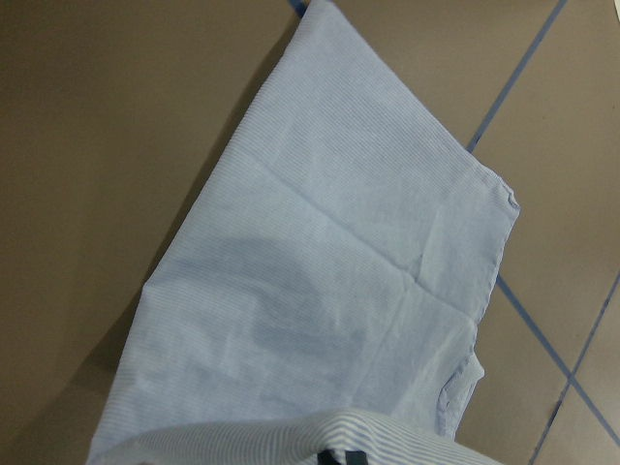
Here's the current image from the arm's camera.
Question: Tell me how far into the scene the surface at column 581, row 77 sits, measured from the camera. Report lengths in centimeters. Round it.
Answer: 57

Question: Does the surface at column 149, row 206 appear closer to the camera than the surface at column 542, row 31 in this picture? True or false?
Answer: true

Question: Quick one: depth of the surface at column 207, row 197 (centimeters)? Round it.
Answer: 32

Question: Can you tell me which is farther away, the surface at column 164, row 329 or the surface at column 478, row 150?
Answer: surface at column 478, row 150

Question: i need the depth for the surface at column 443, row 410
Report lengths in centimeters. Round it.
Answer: 47

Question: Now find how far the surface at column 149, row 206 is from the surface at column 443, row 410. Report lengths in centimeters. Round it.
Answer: 36

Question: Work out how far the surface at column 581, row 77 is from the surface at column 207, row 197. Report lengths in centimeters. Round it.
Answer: 52

